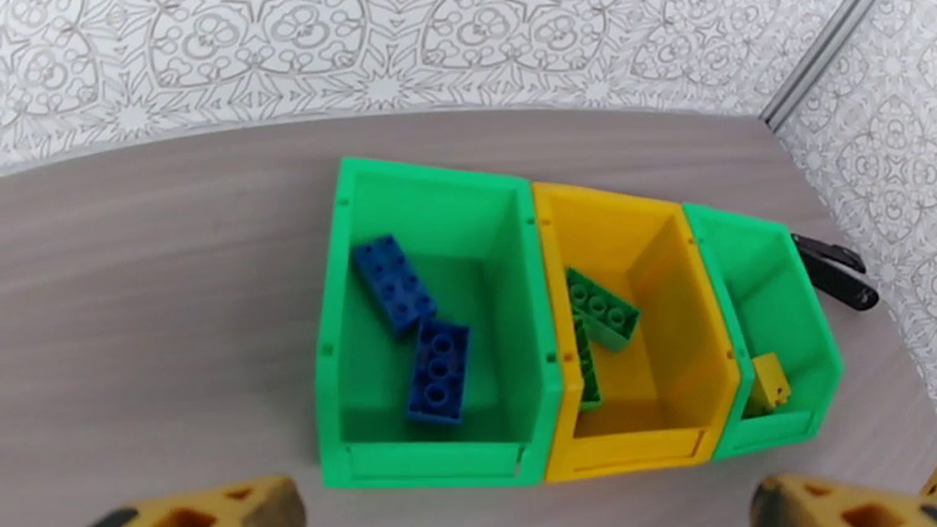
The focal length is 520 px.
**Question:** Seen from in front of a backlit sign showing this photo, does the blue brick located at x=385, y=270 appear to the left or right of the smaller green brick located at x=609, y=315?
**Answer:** left

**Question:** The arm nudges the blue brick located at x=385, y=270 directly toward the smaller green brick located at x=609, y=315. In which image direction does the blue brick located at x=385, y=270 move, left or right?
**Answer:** right

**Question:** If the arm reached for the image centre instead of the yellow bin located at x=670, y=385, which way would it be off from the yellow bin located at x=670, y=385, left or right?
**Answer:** left

